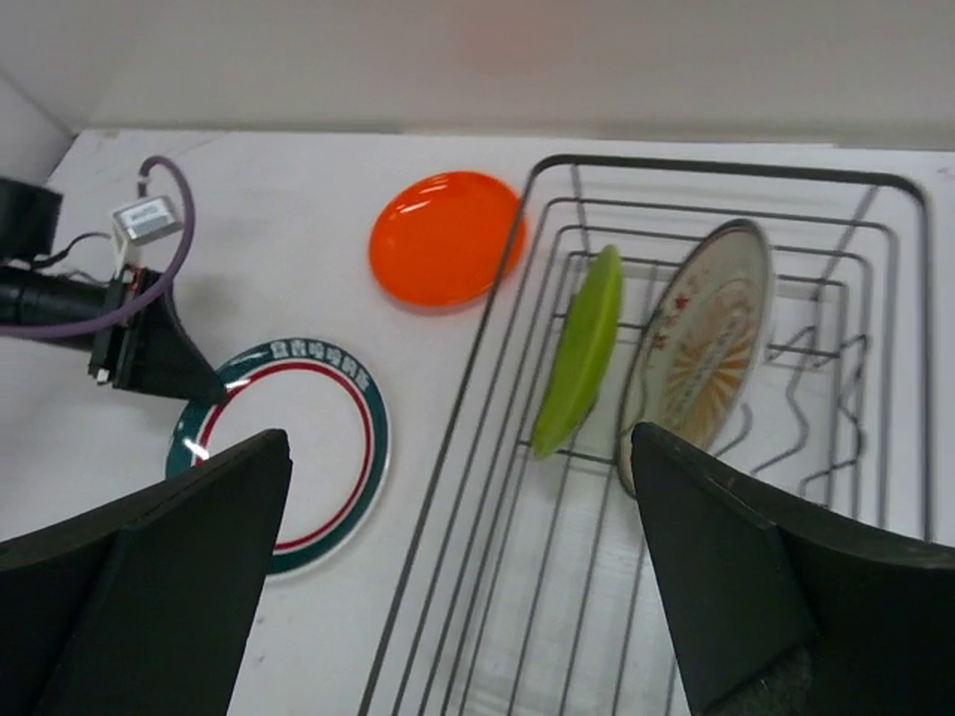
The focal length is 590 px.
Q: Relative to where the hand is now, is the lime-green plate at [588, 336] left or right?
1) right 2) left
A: 1)
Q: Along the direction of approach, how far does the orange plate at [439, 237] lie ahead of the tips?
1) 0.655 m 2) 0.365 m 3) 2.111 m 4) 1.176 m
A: 2)
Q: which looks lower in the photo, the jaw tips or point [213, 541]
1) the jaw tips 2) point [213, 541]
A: 2)
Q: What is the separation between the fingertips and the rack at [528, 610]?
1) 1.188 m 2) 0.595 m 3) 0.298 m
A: 3)
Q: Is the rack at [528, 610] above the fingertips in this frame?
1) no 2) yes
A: 1)
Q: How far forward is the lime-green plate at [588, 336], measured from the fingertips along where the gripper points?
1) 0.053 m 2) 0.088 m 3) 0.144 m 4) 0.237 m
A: 3)
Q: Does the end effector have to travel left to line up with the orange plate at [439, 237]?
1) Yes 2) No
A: 1)
